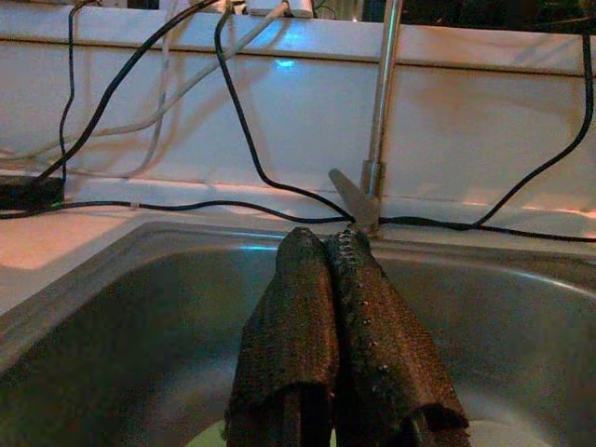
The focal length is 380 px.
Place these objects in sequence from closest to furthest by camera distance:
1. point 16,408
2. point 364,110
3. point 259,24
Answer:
point 16,408 < point 259,24 < point 364,110

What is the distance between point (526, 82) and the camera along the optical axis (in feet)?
1.303

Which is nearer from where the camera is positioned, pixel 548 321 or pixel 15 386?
pixel 15 386

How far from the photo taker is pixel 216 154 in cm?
44.5

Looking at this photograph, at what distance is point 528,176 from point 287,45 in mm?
293

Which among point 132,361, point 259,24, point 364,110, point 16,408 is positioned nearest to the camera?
point 16,408

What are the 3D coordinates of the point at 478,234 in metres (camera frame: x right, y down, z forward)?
(0.214, 0.018, 0.431)

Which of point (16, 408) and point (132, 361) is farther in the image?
point (132, 361)

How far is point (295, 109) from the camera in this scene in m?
0.419

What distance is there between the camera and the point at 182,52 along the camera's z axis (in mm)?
406

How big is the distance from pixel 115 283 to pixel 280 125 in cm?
24.1

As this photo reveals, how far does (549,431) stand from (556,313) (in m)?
0.107

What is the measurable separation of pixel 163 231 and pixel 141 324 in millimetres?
107

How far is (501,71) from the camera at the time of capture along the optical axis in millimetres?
394

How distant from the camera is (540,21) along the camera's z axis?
0.384 meters

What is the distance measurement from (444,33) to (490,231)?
0.745 feet

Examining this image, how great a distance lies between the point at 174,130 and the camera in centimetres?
43.7

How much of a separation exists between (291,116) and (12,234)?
0.312 metres

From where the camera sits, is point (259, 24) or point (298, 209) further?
point (298, 209)

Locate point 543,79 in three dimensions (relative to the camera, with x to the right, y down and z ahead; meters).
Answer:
(0.268, -0.150, 0.395)

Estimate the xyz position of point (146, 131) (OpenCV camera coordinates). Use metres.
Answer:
(-0.176, -0.103, 0.439)

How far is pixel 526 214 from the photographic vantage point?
1.444ft

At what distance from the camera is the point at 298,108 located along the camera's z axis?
41.9cm
